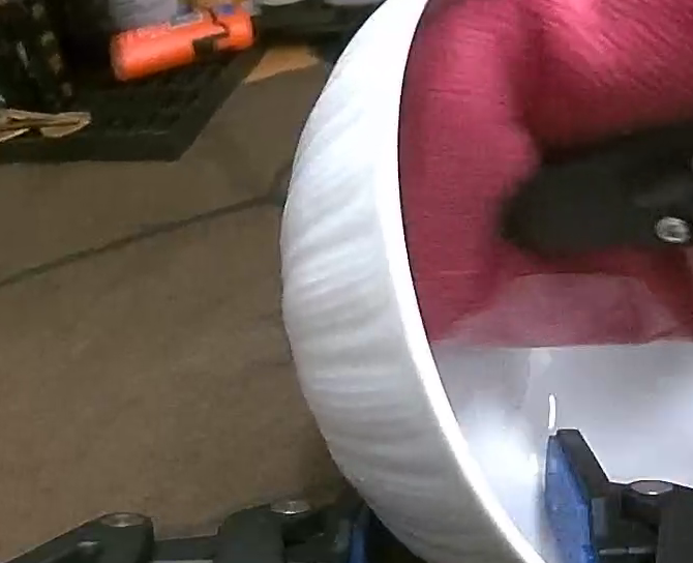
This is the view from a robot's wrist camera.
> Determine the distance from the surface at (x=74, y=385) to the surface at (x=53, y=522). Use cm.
4.6 centimetres
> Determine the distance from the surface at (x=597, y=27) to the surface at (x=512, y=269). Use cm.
4.7 centimetres
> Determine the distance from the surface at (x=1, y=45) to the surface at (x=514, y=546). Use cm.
31.5 centimetres
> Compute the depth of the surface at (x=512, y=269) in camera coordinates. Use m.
0.137 metres
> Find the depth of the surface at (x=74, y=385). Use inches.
8.5 inches
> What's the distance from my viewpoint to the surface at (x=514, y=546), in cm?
8.9 centimetres
